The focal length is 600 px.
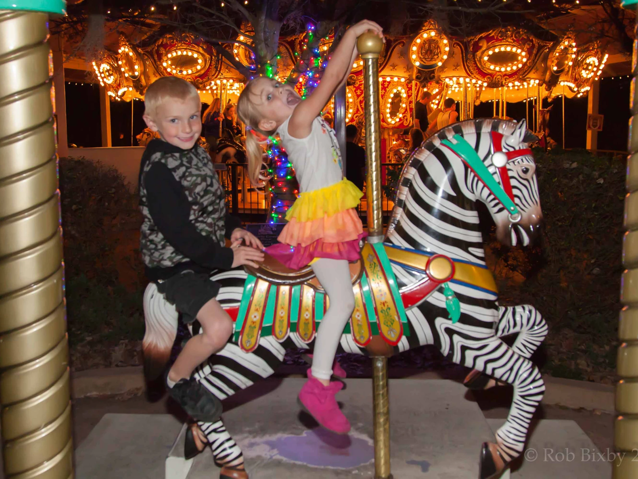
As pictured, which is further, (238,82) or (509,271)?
(238,82)

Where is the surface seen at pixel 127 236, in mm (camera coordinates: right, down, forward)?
(-2582, -37, 8110)

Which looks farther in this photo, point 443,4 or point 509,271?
point 443,4

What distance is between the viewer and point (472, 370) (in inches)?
118

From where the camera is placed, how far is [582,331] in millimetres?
5090

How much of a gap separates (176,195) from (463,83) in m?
13.0

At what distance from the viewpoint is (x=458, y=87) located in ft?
48.1

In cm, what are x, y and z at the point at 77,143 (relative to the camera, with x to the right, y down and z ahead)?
(-793, -314, 1968)

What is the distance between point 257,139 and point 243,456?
1531 millimetres

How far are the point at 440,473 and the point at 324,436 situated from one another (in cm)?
67

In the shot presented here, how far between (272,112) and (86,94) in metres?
19.0

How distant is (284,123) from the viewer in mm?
2432

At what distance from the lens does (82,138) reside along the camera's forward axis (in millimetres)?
19713

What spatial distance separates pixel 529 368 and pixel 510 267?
3.08 metres

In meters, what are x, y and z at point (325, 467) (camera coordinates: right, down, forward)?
(0.03, 1.07, 2.82)

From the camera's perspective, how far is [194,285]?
2.47 meters

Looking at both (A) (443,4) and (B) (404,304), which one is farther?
(A) (443,4)

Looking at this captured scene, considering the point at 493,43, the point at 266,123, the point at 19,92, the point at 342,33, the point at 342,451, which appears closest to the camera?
the point at 19,92

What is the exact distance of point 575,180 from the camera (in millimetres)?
4654

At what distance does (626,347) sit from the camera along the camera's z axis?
1.08m

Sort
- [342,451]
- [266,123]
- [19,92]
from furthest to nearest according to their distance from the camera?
[342,451] > [266,123] > [19,92]

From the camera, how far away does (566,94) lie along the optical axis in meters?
13.1

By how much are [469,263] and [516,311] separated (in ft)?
1.34
